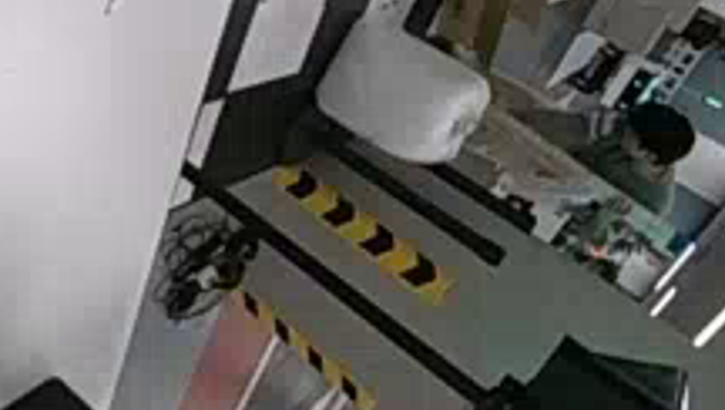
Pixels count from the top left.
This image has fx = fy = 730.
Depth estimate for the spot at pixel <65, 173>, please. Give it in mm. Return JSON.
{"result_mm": 545}

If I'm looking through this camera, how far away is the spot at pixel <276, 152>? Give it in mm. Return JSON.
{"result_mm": 2797}

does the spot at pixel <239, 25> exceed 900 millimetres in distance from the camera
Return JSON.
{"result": true}

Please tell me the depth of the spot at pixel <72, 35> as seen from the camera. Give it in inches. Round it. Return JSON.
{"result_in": 18}

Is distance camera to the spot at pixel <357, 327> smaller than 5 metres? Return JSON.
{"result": true}

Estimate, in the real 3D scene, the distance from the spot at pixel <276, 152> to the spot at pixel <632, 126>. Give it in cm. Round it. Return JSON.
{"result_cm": 145}

